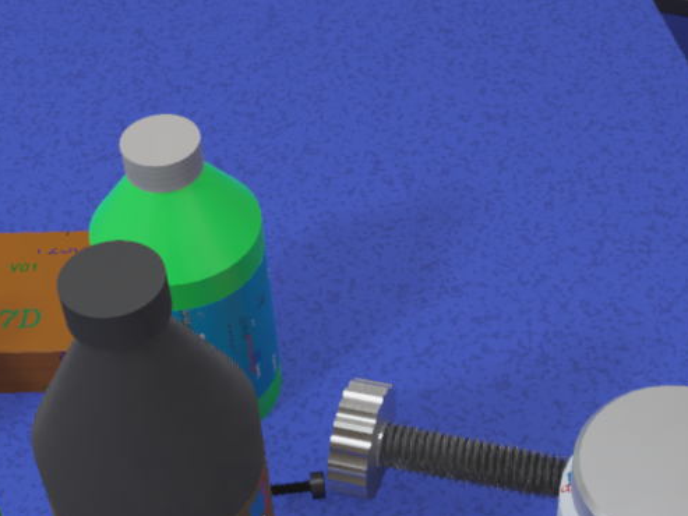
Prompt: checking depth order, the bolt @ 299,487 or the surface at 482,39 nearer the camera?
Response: That's the bolt @ 299,487.

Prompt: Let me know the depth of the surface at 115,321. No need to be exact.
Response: 38 centimeters or so.

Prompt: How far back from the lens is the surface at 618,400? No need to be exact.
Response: Close to 46 centimeters.

